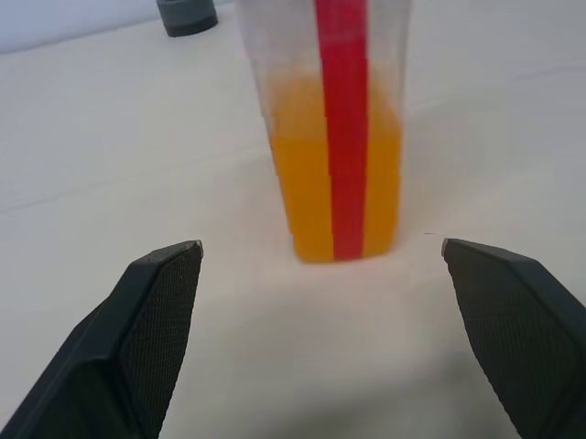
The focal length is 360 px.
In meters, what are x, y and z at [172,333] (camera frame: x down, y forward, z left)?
(0.024, 0.077, 0.027)

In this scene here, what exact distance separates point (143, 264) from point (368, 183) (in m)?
0.076

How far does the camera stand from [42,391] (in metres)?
0.055

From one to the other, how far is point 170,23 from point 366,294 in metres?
0.403

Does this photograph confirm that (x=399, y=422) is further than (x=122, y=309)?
Yes

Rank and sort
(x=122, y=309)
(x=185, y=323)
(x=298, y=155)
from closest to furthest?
(x=122, y=309) → (x=185, y=323) → (x=298, y=155)

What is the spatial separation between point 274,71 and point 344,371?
0.300 ft

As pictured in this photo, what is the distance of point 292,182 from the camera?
0.400ft

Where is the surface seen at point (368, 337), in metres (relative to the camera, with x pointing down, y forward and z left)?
(0.037, 0.116, -0.023)

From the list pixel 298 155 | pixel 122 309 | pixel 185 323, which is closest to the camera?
pixel 122 309

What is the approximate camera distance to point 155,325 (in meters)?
0.069

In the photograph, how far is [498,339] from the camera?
0.077 metres

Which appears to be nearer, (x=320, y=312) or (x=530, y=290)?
(x=530, y=290)

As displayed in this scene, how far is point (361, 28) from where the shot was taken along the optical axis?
0.303 ft

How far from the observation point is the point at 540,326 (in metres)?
0.065

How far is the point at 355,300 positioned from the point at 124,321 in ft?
0.275

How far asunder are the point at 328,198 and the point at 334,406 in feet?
0.212

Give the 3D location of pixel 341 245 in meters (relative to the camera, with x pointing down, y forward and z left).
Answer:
(0.009, 0.139, -0.017)

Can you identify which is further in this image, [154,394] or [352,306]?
[352,306]

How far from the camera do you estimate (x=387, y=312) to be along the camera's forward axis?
0.121 metres

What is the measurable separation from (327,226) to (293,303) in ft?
0.099

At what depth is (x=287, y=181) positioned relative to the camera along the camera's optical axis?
123 millimetres

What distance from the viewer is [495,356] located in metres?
0.078
